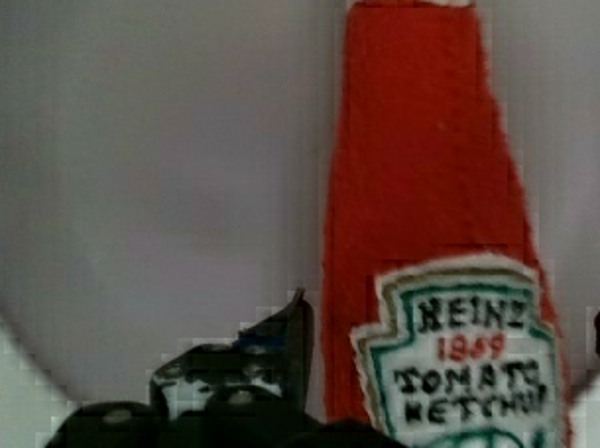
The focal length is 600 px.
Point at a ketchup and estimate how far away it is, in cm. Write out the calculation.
Location: (431, 191)
Edges: (325, 212), (526, 212)
Span in pixels = 526 - 325 = 201 px
Actual span ≈ 6.1 cm
Depth = focal length · actual span / span in pixels = 600 · 6.1 / 201 = 18.2 cm
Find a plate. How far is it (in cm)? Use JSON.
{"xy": [136, 173], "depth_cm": 21.9}
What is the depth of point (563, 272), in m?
0.22
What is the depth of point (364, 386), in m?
0.18
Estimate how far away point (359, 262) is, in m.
0.18
